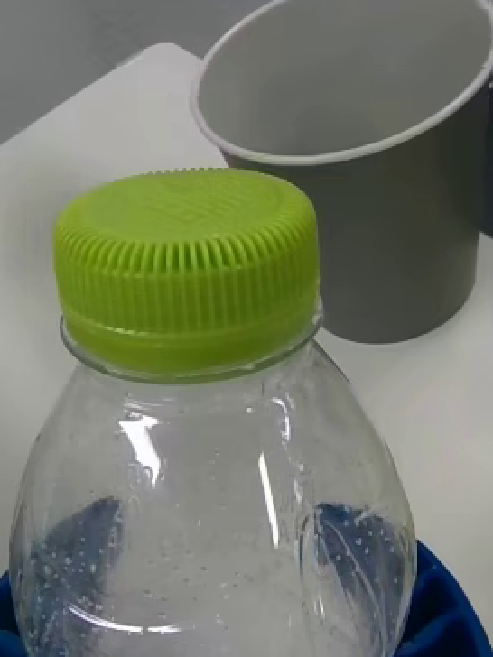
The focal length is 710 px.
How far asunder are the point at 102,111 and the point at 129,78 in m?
0.069

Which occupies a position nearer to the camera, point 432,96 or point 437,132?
point 437,132

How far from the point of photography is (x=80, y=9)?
5.733 feet

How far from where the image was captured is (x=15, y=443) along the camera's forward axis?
64.8 cm

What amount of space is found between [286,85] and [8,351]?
0.385 meters

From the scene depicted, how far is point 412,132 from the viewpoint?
1.324 feet

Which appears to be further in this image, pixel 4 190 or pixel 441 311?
pixel 4 190

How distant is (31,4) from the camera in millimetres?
1669

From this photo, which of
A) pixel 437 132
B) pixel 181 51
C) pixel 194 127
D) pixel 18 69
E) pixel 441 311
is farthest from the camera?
pixel 18 69

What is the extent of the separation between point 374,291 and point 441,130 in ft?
0.493

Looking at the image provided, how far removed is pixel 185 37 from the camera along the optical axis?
6.486 feet

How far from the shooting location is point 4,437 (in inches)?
25.82

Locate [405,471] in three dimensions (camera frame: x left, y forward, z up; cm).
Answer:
(-11.6, 53.0, -10.5)

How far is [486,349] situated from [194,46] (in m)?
1.695

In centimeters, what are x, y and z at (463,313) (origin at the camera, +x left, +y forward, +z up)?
(-17.9, 59.5, 1.3)

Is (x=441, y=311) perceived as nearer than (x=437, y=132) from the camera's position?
No

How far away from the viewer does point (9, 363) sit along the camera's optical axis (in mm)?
712

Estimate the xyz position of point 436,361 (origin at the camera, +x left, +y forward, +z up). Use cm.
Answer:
(-15.1, 57.6, -2.6)

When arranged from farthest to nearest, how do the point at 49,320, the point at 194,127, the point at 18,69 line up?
the point at 18,69 → the point at 194,127 → the point at 49,320

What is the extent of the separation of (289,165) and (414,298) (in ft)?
0.579

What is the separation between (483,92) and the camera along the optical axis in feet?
1.385

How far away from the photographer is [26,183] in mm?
897

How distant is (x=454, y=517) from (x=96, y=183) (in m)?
0.571
